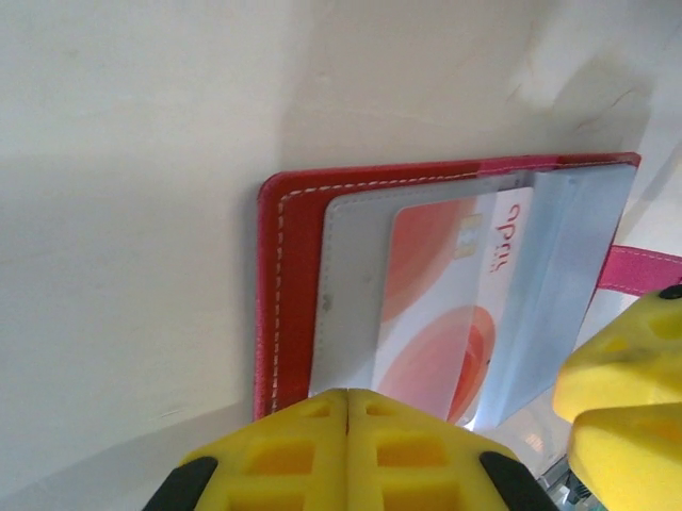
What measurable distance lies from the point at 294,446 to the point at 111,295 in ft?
0.13

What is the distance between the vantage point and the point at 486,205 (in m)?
0.11

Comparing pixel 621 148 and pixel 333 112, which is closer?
pixel 333 112

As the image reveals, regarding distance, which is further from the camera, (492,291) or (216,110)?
(492,291)

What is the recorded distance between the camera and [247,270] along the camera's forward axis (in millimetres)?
80

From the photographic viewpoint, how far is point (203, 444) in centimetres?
8.9

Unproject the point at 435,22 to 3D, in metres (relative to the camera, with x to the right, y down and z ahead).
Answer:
(0.019, -0.047, 0.084)

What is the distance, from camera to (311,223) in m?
0.08

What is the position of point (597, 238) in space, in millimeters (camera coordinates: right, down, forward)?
(92, -6, 149)

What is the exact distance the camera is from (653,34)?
0.459 ft

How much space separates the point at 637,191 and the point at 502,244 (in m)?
0.11

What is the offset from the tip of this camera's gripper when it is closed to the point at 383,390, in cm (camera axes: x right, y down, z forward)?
(0.9, 0.0, 1.4)

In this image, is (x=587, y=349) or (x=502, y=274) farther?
(x=502, y=274)

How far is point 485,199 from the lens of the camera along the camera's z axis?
10.5 cm

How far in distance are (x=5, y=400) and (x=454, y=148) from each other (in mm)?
99

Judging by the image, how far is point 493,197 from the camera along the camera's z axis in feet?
0.35

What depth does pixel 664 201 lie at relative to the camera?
0.21 m

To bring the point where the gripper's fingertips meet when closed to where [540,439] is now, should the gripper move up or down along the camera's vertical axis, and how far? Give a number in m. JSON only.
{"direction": "down", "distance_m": 0.070}

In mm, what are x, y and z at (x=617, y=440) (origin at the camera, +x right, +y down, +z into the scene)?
(52, 35, 77)

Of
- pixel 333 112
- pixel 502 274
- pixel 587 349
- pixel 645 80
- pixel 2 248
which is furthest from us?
pixel 645 80

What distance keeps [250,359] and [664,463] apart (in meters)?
0.08

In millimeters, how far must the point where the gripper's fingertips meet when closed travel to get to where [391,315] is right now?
24

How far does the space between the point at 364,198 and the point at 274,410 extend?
1.93 inches

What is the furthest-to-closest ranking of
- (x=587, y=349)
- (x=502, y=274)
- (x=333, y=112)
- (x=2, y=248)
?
(x=502, y=274)
(x=587, y=349)
(x=333, y=112)
(x=2, y=248)

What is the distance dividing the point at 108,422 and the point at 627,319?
4.66 inches

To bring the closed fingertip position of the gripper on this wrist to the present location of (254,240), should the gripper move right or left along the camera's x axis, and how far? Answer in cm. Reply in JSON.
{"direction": "left", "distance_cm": 1.8}

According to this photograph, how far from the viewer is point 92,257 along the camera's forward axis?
0.205 feet
